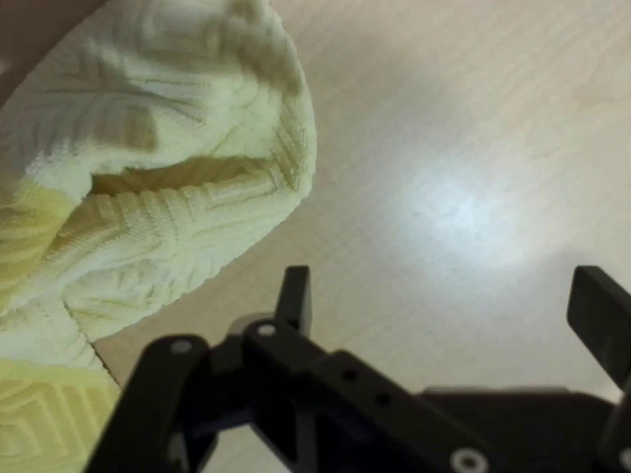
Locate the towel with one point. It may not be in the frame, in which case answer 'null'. x=146, y=230
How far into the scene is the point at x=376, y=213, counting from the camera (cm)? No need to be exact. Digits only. 31
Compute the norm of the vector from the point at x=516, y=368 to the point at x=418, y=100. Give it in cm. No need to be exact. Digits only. 23
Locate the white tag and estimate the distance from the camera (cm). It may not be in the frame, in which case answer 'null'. null
